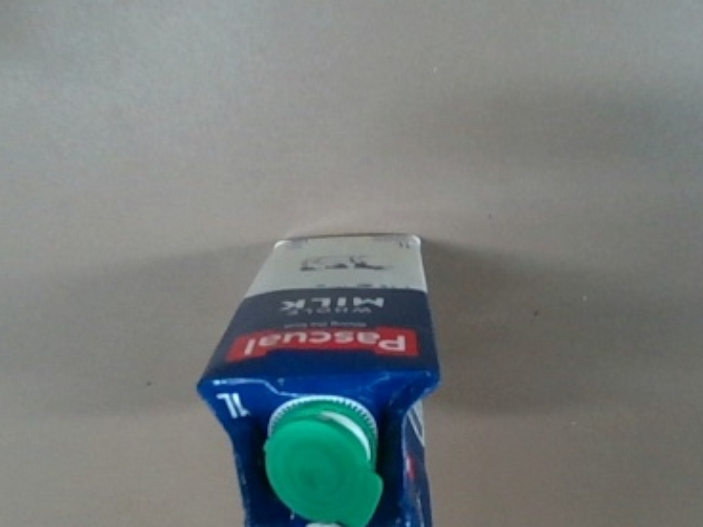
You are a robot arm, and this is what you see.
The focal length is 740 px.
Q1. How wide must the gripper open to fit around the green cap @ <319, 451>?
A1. Approximately 3.0 cm.

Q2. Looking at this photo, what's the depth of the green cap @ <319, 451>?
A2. Somewhere near 19.8 cm.

